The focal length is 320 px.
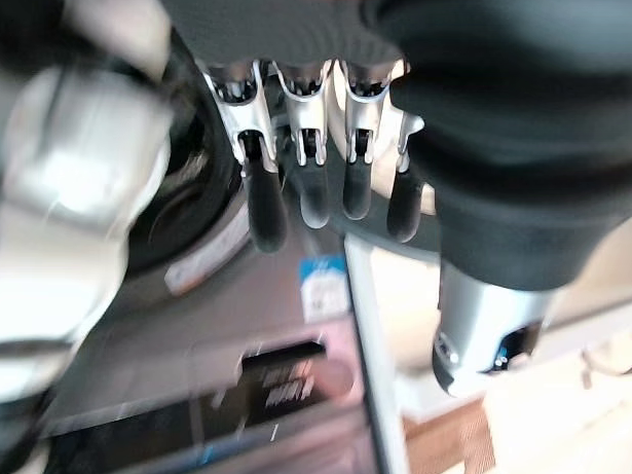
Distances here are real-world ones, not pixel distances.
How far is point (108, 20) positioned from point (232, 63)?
184 millimetres

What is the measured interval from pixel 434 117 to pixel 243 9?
1.71 inches

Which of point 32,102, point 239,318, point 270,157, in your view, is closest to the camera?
point 270,157

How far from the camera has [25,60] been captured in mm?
186

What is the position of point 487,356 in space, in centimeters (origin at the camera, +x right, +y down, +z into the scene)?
(5.3, 3.7, 9.8)

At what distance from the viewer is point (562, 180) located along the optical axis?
2.43 inches

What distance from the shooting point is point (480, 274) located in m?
0.08

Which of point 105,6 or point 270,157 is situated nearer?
point 270,157

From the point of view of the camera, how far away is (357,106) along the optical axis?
0.457 ft

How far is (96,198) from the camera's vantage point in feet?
0.63

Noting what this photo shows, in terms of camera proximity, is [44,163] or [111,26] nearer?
[44,163]

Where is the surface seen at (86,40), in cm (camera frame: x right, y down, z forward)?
(-14.1, -12.1, 20.4)

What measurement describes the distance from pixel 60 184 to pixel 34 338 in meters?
0.10

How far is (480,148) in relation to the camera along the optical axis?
65 mm

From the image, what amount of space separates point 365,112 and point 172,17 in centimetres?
8.6

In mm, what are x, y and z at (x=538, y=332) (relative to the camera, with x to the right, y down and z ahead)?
(64, 27, 90)

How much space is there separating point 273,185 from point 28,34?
7.32 inches

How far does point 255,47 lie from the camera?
7.8 centimetres

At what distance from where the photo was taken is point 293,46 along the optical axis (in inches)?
2.95

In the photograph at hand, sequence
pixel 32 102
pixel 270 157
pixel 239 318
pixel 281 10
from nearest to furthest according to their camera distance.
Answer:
pixel 281 10 → pixel 270 157 → pixel 32 102 → pixel 239 318

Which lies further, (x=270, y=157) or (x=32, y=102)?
(x=32, y=102)

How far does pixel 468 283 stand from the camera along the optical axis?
3.44 inches

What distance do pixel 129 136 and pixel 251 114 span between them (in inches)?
4.84
